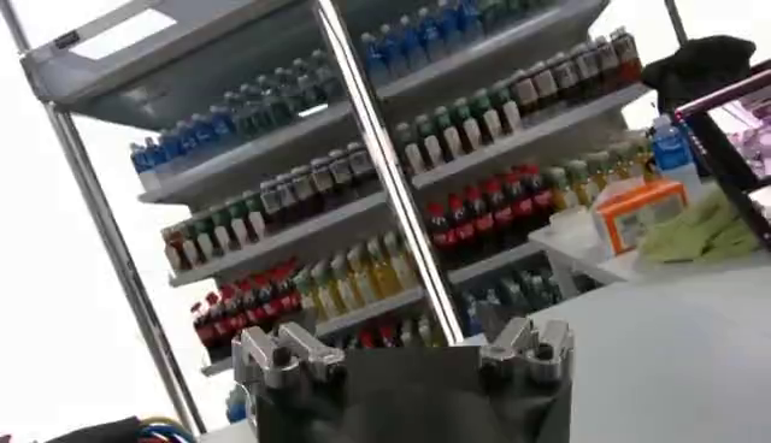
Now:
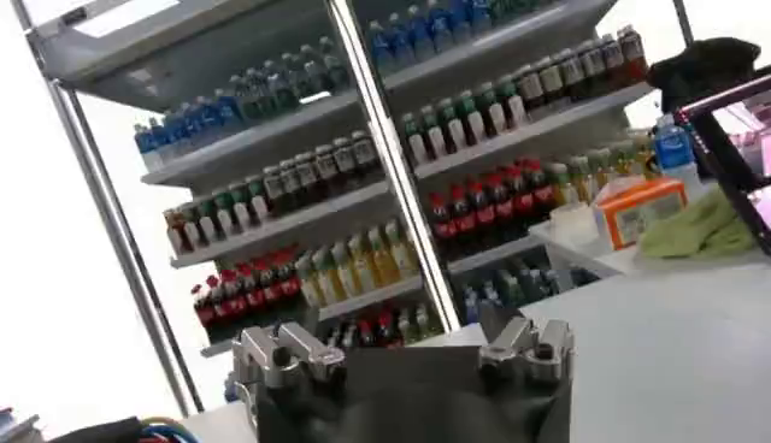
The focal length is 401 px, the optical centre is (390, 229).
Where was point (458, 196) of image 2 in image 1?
[456, 205]
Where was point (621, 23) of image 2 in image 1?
[613, 25]
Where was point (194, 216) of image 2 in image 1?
[192, 233]
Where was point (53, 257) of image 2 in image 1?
[54, 278]
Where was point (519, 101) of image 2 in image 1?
[514, 107]
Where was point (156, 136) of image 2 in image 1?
[152, 155]
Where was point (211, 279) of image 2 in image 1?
[211, 297]
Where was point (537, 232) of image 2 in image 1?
[537, 239]
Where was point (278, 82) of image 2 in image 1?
[272, 97]
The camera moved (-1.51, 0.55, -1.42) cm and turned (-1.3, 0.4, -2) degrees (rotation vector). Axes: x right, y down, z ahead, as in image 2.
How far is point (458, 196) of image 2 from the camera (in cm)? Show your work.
In image 1: (456, 205)
Lens distortion: small
Without the rotation = (456, 205) rotated by (1.3, -0.4, 2) degrees = (454, 198)
Parallax in x = 454 - 458 = -4 px, too small to triangulate
Depth by eye ≈ 142.6 cm
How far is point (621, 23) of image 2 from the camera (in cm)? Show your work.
In image 1: (613, 25)
Lens distortion: small
Without the rotation = (613, 25) rotated by (1.3, -0.4, 2) degrees = (619, 22)
Parallax in x = 619 - 621 = -2 px, too small to triangulate
Depth by eye ≈ 169.3 cm
